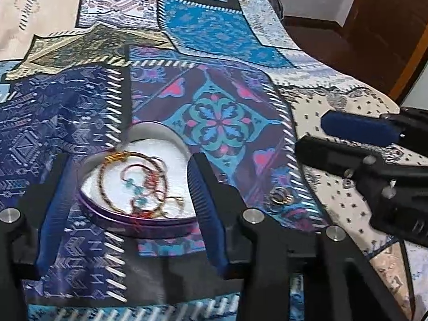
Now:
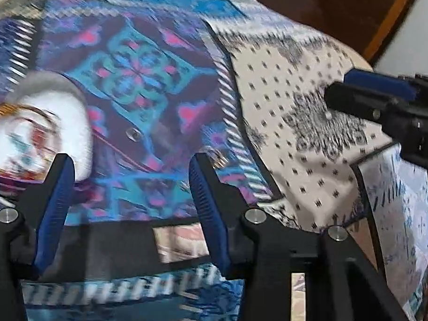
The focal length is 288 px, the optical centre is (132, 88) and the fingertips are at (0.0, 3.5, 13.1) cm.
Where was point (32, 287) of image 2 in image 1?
[145, 310]
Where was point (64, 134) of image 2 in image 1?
[171, 178]
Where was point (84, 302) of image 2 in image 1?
[192, 318]
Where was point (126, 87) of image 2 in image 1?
[211, 136]
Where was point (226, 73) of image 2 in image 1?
[288, 122]
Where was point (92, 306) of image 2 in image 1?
[199, 320]
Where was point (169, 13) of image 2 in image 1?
[234, 65]
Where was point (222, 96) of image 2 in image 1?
[286, 143]
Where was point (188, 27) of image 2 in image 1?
[253, 80]
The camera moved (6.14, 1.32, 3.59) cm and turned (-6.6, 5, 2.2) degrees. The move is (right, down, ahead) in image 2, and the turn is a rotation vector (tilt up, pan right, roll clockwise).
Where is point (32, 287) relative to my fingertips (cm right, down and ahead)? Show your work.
In image 1: (145, 310)
Lens distortion: too large to triangulate
Depth: about 13.6 cm
Right of the camera: about -6.1 cm
Down from the camera: about 12.1 cm
From the fingertips = (right, down, depth) - fingertips = (-6.1, 12.1, 13.6) - (0.0, 3.5, 13.1) = (-6.1, 8.6, 0.5) cm
Is that point where the fingertips would close? no
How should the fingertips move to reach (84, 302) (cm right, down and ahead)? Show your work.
In image 1: (192, 318)
Lens distortion: too large to triangulate
Depth: about 13.2 cm
Right of the camera: about -2.8 cm
Down from the camera: about 12.5 cm
From the fingertips = (right, down, depth) - fingertips = (-2.8, 12.5, 13.2) - (0.0, 3.5, 13.1) = (-2.8, 9.0, 0.1) cm
Is that point where the fingertips would close? no
